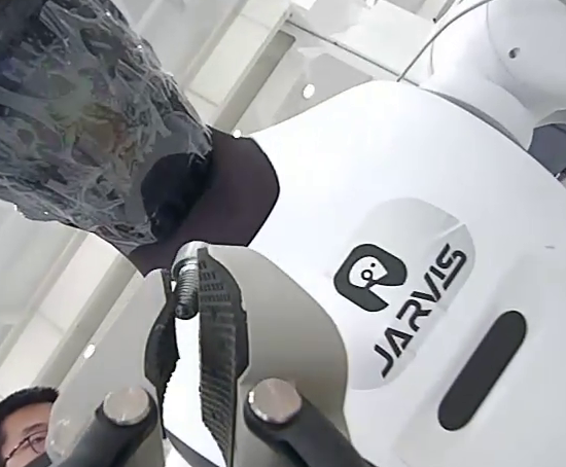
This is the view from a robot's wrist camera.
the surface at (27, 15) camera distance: 27 centimetres.
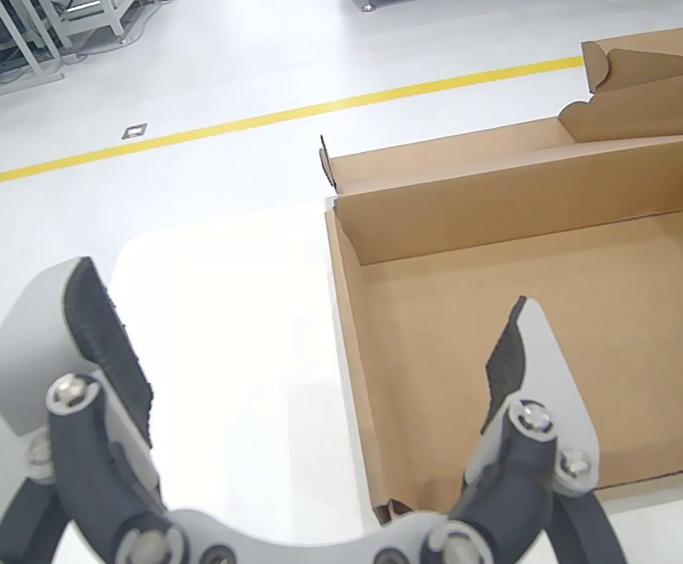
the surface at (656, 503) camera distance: 23 centimetres.
